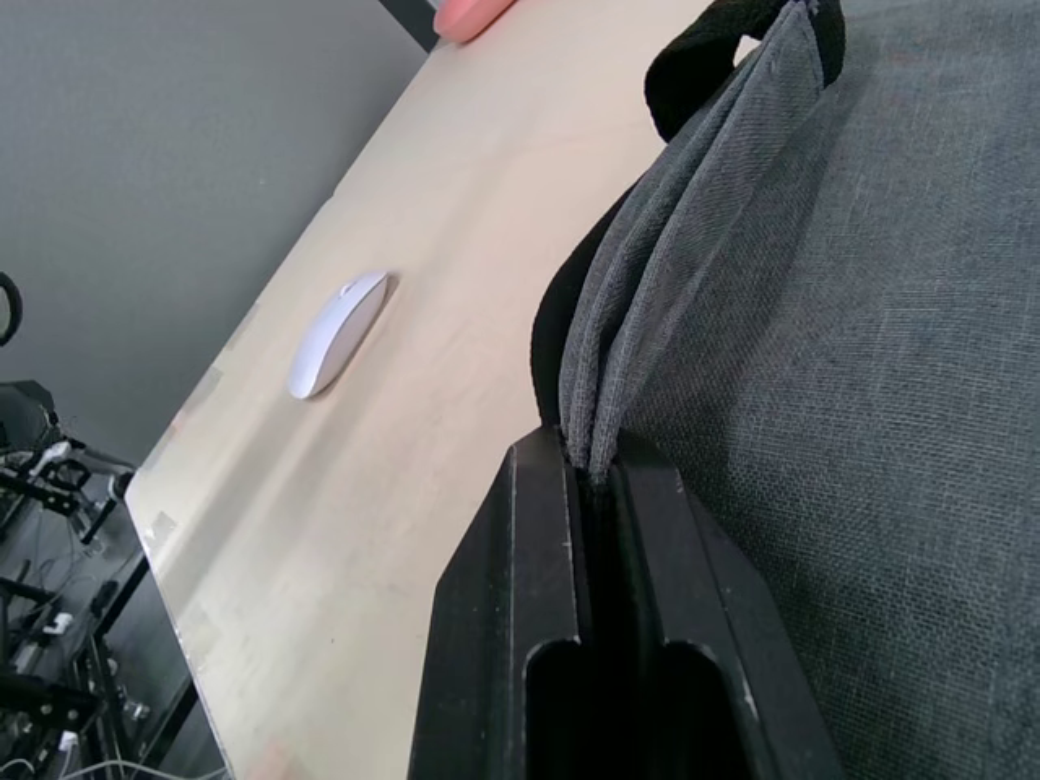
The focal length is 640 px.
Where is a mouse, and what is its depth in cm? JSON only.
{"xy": [342, 324], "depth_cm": 44.6}
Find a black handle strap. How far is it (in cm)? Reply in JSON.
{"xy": [691, 56], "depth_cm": 12.7}
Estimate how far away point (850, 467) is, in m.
0.092
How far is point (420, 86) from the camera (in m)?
0.756
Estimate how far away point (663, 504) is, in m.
0.071
